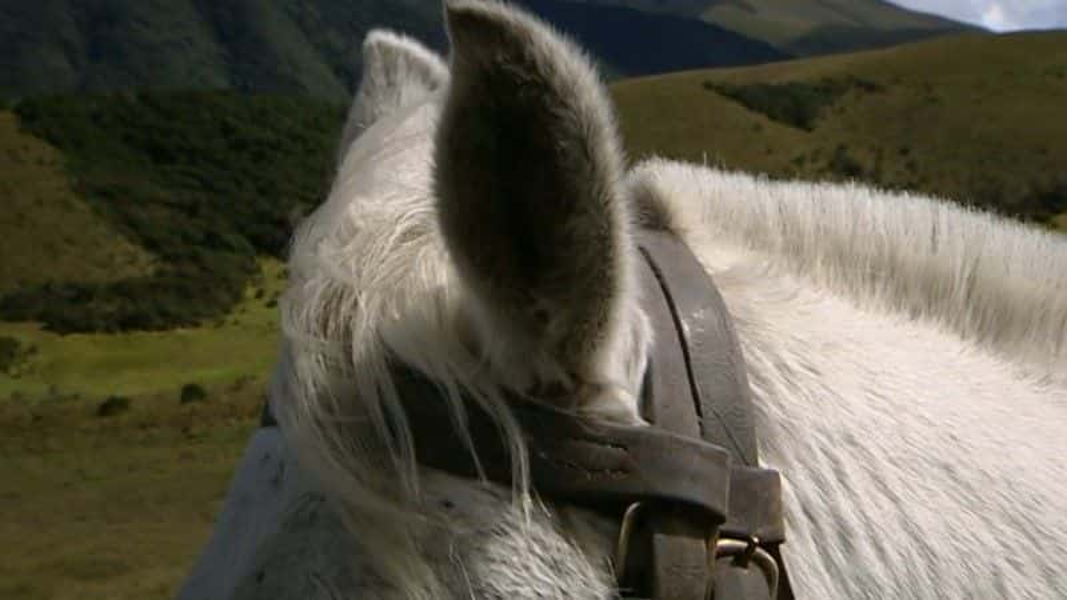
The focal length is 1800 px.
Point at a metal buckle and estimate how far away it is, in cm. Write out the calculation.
Position in the image: (624, 539)
Opposite edges: (616, 582), (634, 503)
Apparent size = √((634 − 616)² + (582 − 503)²) = 81 px
Actual size ≈ 3.5 cm
Depth = focal length × actual size / apparent size = 1800 × 3.5 / 81 = 77.8 cm
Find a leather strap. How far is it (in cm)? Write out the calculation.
Position in the image: (570, 454)
Opposite edges: (407, 416), (727, 488)
Apparent size = √((727 − 407)² + (488 − 416)²) = 328 px
Actual size ≈ 14.1 cm
Depth = focal length × actual size / apparent size = 1800 × 14.1 / 328 = 77.4 cm
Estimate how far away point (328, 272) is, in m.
0.825
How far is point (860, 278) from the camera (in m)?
0.975
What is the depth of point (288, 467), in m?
0.815
